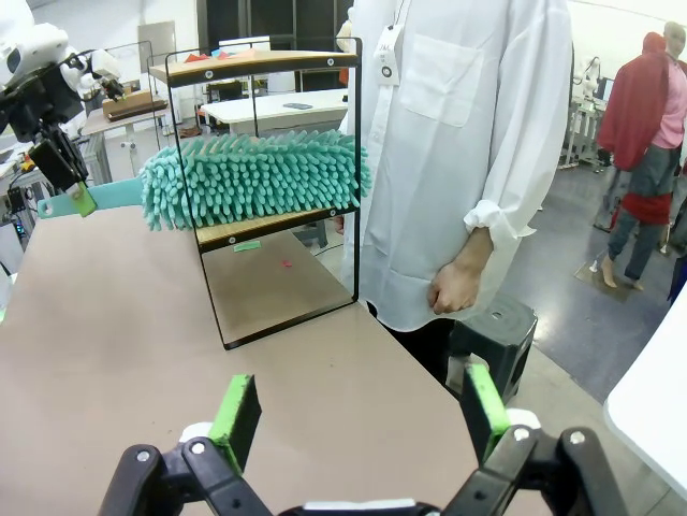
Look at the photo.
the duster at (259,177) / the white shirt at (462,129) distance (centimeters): 30.4
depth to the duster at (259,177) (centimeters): 43.6
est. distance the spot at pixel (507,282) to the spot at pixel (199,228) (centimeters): 189.5
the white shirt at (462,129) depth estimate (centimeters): 52.7
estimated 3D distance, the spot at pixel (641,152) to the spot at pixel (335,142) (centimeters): 193.2
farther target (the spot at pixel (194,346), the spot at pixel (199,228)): spot at pixel (194,346)
